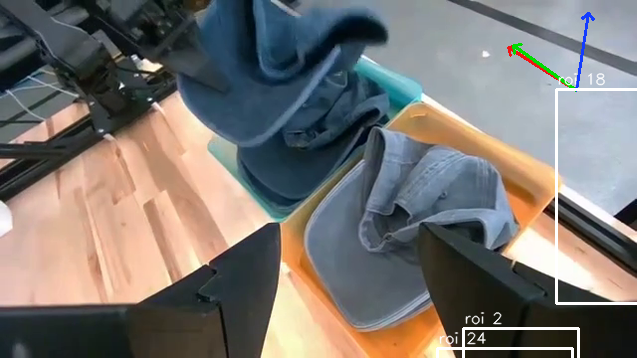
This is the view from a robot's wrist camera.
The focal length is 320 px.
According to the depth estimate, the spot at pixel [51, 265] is 49.7 centimeters from the camera.
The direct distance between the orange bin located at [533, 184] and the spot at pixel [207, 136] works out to 48.6 centimeters.
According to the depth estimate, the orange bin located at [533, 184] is 32.8 centimeters from the camera.
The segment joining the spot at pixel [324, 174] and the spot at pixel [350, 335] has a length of 18.2 centimeters.
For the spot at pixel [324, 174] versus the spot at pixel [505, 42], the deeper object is the spot at pixel [505, 42].
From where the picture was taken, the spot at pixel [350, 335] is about 34.2 centimeters away.
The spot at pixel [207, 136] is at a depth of 56.2 centimeters.
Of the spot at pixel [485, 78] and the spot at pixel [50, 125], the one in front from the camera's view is the spot at pixel [50, 125].
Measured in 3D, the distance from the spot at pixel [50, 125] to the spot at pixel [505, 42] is 197.9 centimeters.
